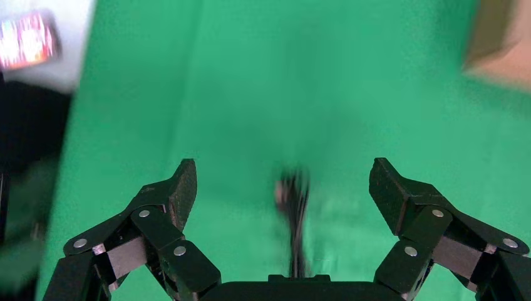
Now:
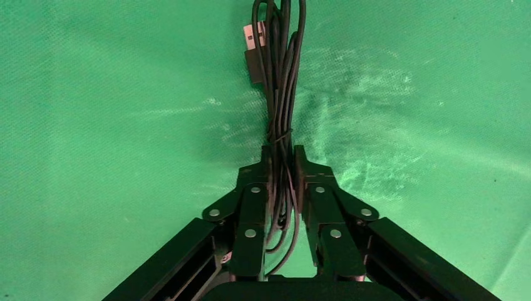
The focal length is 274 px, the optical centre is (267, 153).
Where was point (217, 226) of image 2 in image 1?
on the gripper
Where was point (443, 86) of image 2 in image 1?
[366, 211]
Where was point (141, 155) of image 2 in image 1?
hidden
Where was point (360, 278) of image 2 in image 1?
on the gripper
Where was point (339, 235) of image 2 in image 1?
on the gripper
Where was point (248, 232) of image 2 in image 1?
on the gripper
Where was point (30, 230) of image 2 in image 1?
out of view
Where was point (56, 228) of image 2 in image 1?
out of view
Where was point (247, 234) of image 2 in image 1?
on the gripper
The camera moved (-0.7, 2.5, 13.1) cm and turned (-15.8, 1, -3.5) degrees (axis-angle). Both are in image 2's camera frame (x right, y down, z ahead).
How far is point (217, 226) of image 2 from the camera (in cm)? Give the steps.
In image 1: it moves with the camera, so can't triangulate
Depth by eye: about 9.4 cm
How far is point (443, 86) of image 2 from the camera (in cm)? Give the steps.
In image 1: (366, 211)
Lens distortion: small
Corrected for the turn = (366, 211) rotated by (15.8, -1, 3.5) degrees = (357, 140)
Disparity in x = 357 - 443 = -86 px
Pixels from centre = 357 - 267 = 90 px
Depth = (focal length * move right - pixels from centre * move ahead) / disparity = (274 * (-0.7) - 90 * 13.1) / (-86) = (-191.8 - 1179) / (-86) = -1370.8 / (-86) = 15.9 cm
